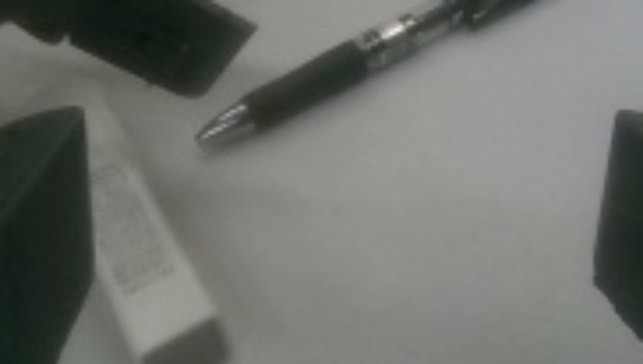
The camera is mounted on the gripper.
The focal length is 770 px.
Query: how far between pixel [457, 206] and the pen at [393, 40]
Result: Around 5.9 cm, point to point.
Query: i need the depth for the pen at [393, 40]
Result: It's 23.0 cm away.
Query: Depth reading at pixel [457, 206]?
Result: Pixel [457, 206] sits about 20.0 cm away.
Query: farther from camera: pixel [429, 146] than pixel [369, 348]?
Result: Yes
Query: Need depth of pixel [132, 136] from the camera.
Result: About 23.0 cm.
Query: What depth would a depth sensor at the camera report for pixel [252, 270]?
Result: I'd estimate 19.4 cm.
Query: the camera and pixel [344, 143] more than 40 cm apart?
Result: No
